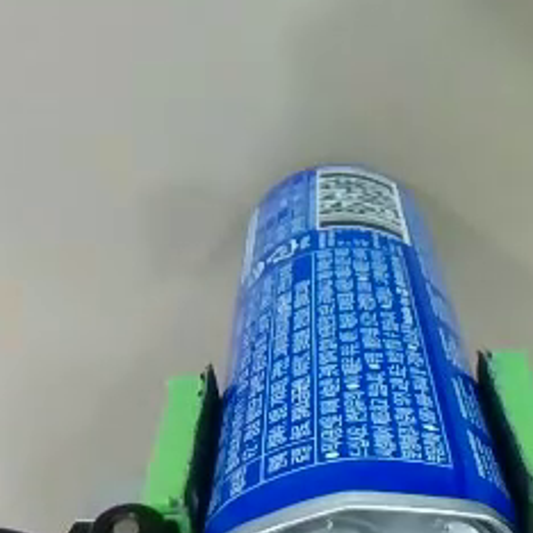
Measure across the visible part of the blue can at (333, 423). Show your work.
True size ≈ 4.5 cm
Edges: (219, 423), (486, 423)
Apparent size = 486 - 219 = 267 px
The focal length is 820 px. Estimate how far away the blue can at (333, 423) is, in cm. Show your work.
Distance from the camera = focal length × true size / apparent size = 820 × 4.5 / 267 = 13.8 cm
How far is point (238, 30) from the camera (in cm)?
22.8
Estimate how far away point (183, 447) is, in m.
0.128
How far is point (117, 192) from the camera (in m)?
0.242
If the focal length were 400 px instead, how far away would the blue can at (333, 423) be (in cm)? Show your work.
Distance from the camera = focal length × true size / apparent size = 400 × 4.5 / 267 = 6.7 cm
